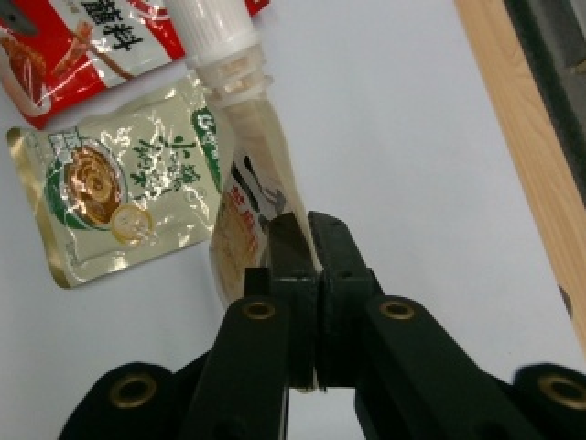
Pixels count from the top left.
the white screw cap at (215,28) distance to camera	9 cm.
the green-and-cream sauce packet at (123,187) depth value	28 cm.
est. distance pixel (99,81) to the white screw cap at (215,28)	26 cm.
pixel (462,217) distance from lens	37 cm.
